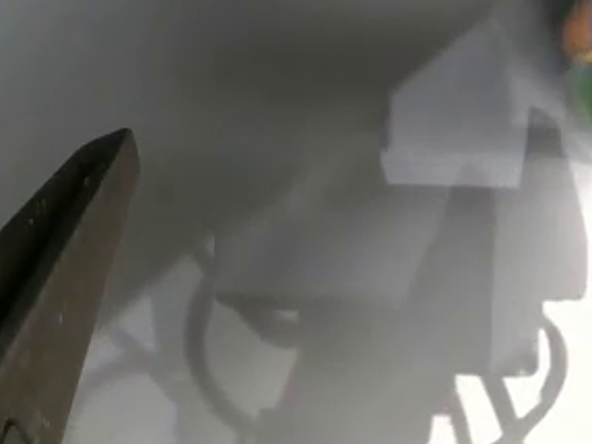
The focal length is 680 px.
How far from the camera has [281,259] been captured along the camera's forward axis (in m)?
0.198

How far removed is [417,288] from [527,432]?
4.9 cm

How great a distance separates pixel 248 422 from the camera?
0.651 ft

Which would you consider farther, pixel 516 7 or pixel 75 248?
pixel 516 7

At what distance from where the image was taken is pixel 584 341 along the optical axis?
0.593 feet

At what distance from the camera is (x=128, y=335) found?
0.207 m

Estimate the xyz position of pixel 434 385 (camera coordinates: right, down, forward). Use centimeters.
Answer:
(3.9, 4.6, 18.8)

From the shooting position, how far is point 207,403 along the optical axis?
20.1cm

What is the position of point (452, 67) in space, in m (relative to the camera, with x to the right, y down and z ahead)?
(0.045, -0.045, 0.190)

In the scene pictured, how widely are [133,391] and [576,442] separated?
0.127m

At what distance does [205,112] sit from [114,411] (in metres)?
0.093

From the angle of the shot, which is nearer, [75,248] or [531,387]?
[75,248]

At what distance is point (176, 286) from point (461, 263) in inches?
3.30

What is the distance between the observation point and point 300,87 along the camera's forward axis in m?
0.199

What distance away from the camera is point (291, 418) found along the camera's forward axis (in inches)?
7.72

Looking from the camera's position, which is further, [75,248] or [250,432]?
[250,432]

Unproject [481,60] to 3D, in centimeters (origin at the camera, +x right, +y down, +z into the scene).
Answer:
(5.3, -4.6, 18.9)

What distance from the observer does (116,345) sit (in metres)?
0.208

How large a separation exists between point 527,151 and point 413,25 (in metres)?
0.049

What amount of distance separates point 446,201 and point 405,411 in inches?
2.37

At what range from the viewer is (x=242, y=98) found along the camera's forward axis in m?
0.203
